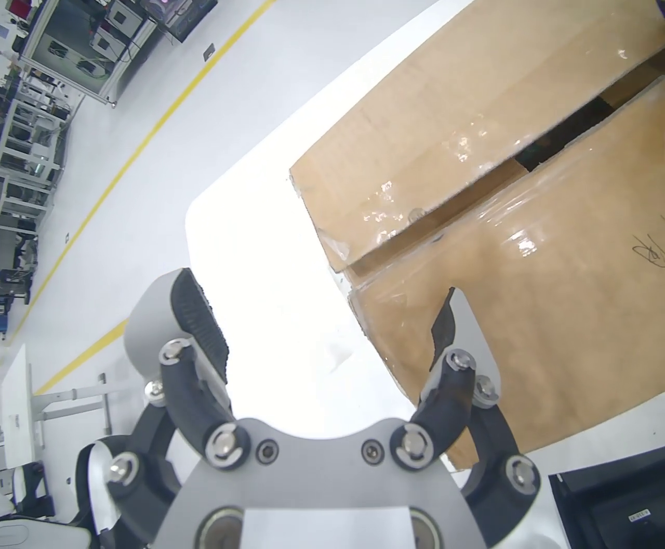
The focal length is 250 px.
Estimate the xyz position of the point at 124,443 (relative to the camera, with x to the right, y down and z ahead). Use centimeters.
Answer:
(-123.1, 102.1, 143.0)

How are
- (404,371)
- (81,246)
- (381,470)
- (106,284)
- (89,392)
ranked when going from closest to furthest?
(381,470)
(404,371)
(89,392)
(106,284)
(81,246)

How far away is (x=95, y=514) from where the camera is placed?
1208 mm

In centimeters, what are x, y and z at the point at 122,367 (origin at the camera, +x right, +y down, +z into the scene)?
(-152.7, 68.2, 180.7)

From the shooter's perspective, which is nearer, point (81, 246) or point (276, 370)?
point (276, 370)

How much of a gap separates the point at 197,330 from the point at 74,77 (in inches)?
151.27

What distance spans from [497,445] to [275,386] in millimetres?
370

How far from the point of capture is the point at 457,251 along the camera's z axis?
13.5cm

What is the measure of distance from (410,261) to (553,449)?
269 millimetres

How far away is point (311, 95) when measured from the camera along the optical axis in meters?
1.227

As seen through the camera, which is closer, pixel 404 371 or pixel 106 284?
pixel 404 371

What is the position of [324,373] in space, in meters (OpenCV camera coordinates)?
(0.001, 0.138, 0.357)

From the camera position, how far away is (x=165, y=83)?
2.015 metres

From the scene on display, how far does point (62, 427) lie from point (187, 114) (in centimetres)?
327.8

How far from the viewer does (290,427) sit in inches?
14.72

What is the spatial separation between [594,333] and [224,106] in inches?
78.95

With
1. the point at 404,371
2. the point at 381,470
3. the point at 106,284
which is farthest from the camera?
the point at 106,284

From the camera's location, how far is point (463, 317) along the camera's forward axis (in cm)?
9.9

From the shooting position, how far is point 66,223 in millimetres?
2883

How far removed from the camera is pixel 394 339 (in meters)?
0.140

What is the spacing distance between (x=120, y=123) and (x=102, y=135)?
48.7cm

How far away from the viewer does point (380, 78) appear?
36.2 centimetres

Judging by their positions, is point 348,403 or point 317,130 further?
point 317,130
